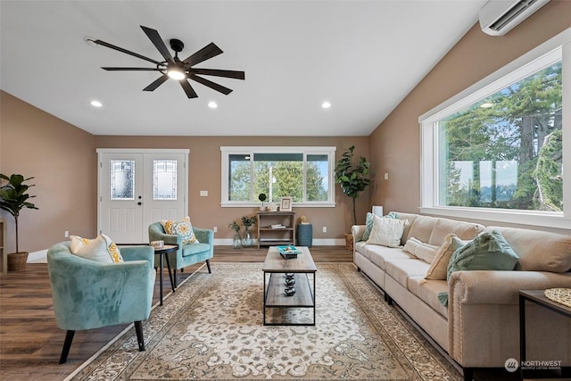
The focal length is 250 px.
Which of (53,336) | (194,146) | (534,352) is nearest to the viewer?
(534,352)

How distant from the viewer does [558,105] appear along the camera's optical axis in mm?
1933

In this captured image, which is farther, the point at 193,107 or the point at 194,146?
the point at 194,146

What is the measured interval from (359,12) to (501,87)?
1.55 meters

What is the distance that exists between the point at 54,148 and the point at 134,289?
456 centimetres

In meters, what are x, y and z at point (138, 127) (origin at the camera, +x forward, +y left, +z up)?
(5.31, 3.10, 1.34)

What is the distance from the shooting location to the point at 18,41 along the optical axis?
9.54ft

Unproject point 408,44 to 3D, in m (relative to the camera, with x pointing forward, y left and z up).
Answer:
(2.92, -1.43, 1.70)

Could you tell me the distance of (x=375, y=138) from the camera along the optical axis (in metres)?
5.46

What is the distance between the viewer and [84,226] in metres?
5.39

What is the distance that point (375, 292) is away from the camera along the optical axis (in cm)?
296

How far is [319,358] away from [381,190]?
13.0 feet

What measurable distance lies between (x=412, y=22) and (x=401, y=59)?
59 centimetres

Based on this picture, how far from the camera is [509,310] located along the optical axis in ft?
4.87

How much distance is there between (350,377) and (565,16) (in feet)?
9.30

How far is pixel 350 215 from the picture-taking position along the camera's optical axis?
18.9 ft

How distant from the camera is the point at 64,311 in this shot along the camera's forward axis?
1.68m

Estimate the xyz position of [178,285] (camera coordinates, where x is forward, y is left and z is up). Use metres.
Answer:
(3.15, 1.34, -1.20)

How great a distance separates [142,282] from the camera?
184cm

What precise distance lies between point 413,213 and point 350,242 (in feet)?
5.51

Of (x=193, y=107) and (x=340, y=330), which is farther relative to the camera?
(x=193, y=107)

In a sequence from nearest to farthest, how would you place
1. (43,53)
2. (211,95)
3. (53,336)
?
(53,336) → (43,53) → (211,95)

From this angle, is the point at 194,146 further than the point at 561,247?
Yes
